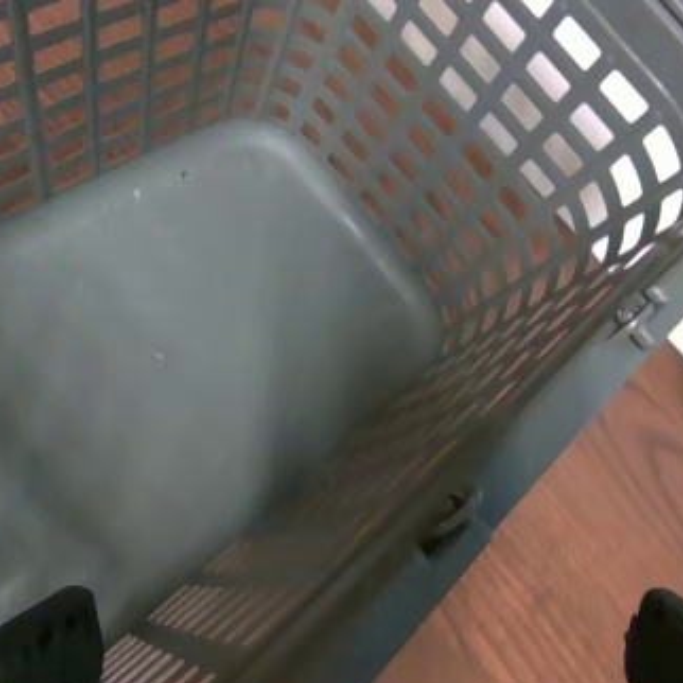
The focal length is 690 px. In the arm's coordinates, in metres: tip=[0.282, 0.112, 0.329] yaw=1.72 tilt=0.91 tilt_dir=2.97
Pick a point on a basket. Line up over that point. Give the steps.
Basket: at (181, 285)
Going straight down, the gripper lands at: (181, 646)
Offset right in the image: about 0.001 m
Offset up in the image: about 0.222 m
Image right, in the arm's axes = (cos(yaw), sin(yaw)) = (cos(1.72), sin(1.72)) = (-0.149, 0.989)
Image up, in the arm's axes = (-sin(yaw), cos(yaw)) = (-0.989, -0.149)
Move = offset right * image right + offset up * image up = 0.001 * (-0.149, 0.989) + 0.222 * (-0.989, -0.149) = (-0.220, -0.032) m
New position = tip + move = (0.282, 0.112) + (-0.220, -0.032) = (0.062, 0.080) m
Distance to move = sqrt((-0.220)^2 + (-0.032)^2) = 0.222 m
Lined up before the move (within 0.02 m)? 0.222 >= 0.02, so no
